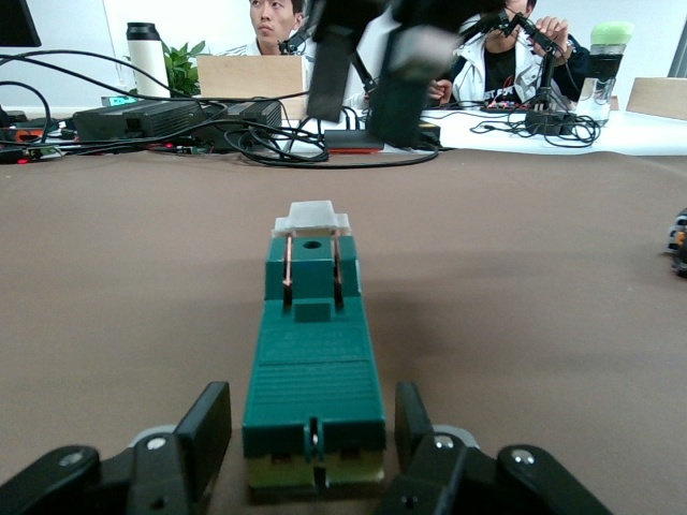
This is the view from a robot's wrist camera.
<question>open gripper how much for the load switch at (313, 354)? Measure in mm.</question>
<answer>Close to 43mm.</answer>
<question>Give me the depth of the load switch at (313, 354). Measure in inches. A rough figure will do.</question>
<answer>The depth is 6in.</answer>
